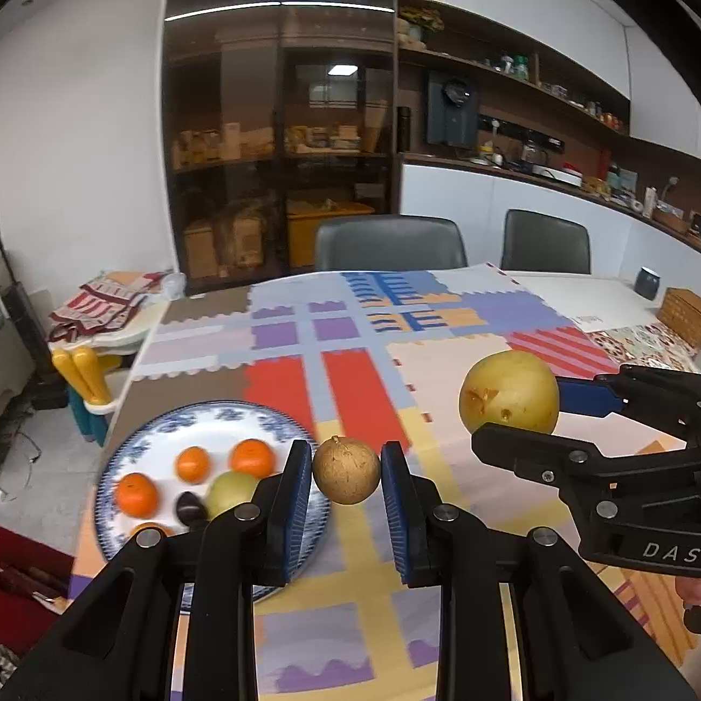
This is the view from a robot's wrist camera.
In the camera view, does sliding the small brown round fruit seen at 344,463 toward the green fruit seen at 234,488 mean moving it left or right?
A: left
B: right
A
If you traced a finger across the picture starting from its right side, would it hit the small brown round fruit seen at 344,463 after the green fruit seen at 234,488?
A: no
B: yes
A
In a camera frame with z pointing forward, is the z-offset from the green fruit seen at 234,488 to the small brown round fruit seen at 344,463 negative or positive?
A: negative
B: positive
A
Which side of the image centre is crowded by the blue-and-white plate seen at 213,427, left or right?
A: left
B: right
A
